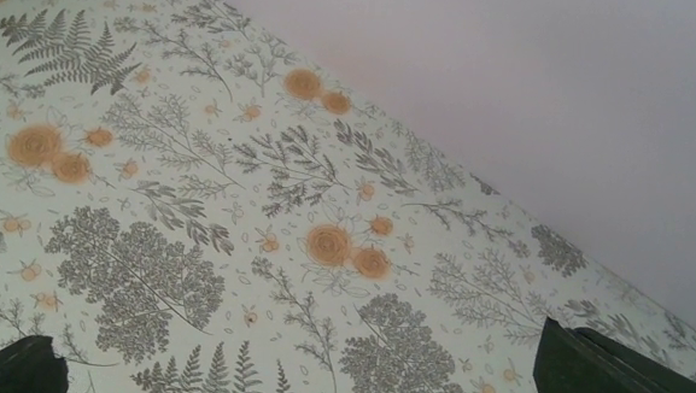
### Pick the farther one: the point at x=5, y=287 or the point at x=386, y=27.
Looking at the point at x=5, y=287 and the point at x=386, y=27, the one further back is the point at x=386, y=27.

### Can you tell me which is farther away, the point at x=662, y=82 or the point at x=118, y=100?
Checking the point at x=662, y=82 against the point at x=118, y=100, the farther from the camera turns out to be the point at x=118, y=100.

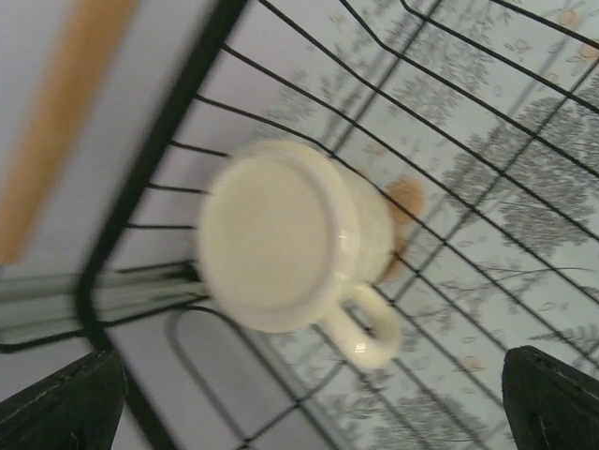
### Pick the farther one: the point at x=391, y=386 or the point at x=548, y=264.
Looking at the point at x=391, y=386 and the point at x=548, y=264, the one further back is the point at x=391, y=386.

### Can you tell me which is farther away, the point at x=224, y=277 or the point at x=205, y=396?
Checking the point at x=224, y=277 against the point at x=205, y=396, the farther from the camera turns out to be the point at x=205, y=396.

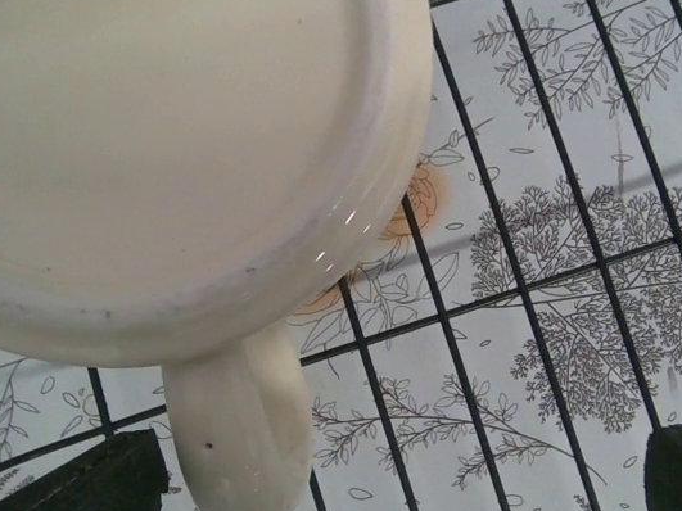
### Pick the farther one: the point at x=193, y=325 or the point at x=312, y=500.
Looking at the point at x=193, y=325 and the point at x=312, y=500, the one further back is the point at x=312, y=500.

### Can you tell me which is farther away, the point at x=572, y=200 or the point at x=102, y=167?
Checking the point at x=572, y=200 against the point at x=102, y=167, the farther from the camera turns out to be the point at x=572, y=200.

